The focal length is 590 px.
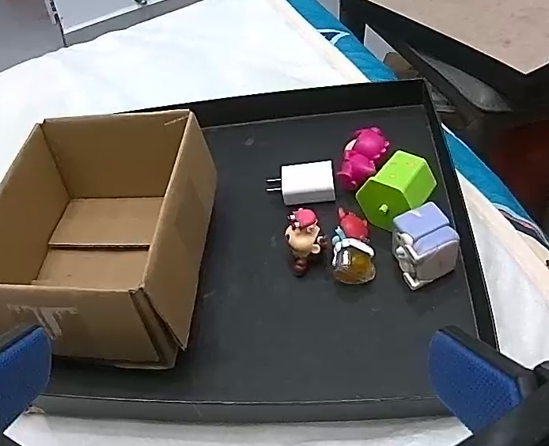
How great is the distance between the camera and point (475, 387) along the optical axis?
4.19 inches

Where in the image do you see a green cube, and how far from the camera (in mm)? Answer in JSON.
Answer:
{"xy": [398, 184], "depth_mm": 481}

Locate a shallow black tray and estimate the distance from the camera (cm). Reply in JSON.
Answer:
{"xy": [301, 402], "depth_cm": 37.8}

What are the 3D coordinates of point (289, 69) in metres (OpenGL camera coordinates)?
(0.020, 0.186, -0.703)

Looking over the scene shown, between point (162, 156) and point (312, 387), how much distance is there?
0.250 meters

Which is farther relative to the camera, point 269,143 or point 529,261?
point 269,143

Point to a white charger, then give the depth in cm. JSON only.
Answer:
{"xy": [309, 182], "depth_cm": 53.8}

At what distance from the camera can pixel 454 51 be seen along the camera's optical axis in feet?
2.246

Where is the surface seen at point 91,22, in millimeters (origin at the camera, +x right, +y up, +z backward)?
(-591, 648, -1767)

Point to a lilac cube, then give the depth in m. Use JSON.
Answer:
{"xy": [424, 243], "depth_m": 0.445}

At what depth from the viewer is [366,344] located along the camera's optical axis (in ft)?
1.447

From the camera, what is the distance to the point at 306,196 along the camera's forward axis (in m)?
0.538

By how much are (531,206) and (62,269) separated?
2.289ft

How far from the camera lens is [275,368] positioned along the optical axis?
17.20 inches

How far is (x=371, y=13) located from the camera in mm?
800

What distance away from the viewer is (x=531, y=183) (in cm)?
83.3

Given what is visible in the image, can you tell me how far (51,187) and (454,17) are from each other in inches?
23.76

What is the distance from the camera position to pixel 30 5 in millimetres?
2097

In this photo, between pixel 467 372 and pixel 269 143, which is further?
pixel 269 143

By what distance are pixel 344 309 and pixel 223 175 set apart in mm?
203

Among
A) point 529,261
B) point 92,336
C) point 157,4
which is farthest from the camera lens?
point 157,4
